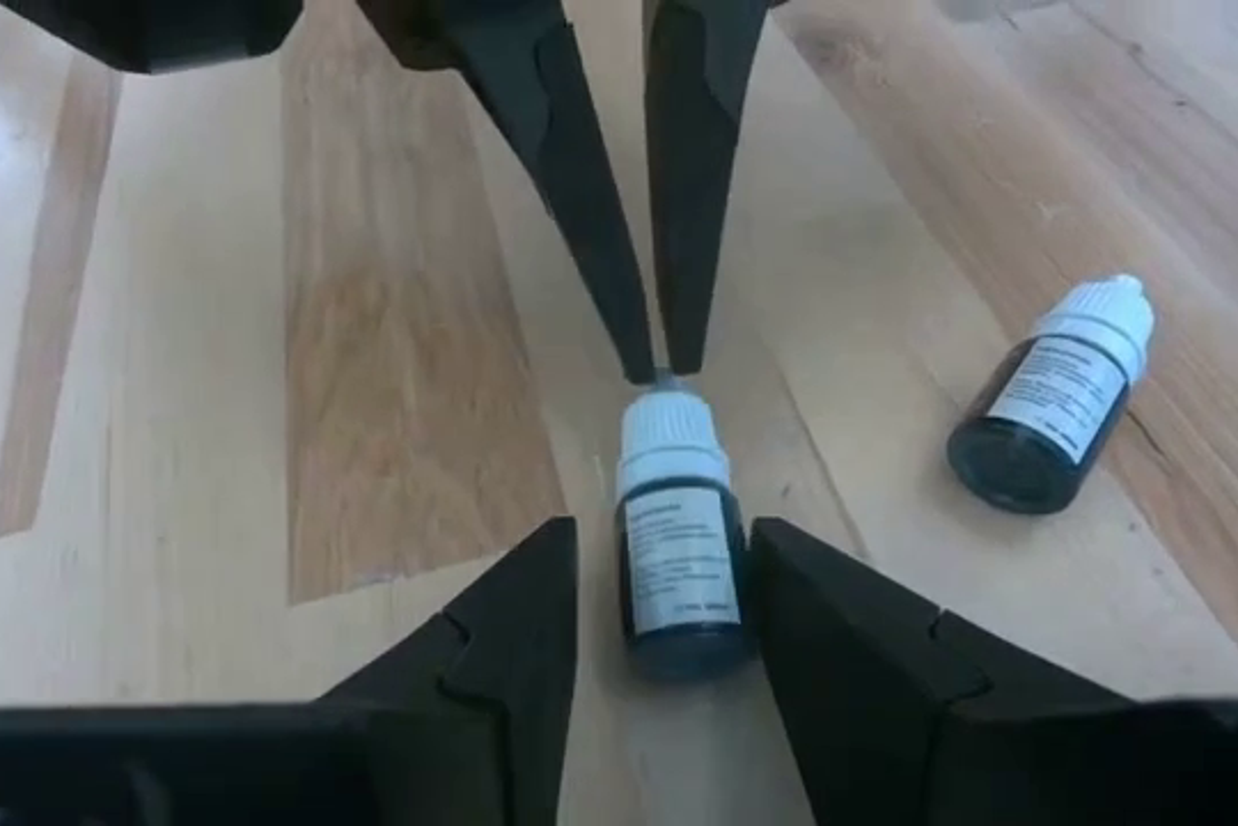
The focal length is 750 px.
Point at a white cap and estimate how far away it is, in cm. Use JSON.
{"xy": [670, 439], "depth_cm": 10.9}
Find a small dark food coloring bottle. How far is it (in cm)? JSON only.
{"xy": [1028, 443], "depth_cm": 10.5}
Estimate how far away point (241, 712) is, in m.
0.036
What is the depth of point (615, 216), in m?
0.112
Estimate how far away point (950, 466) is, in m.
0.123
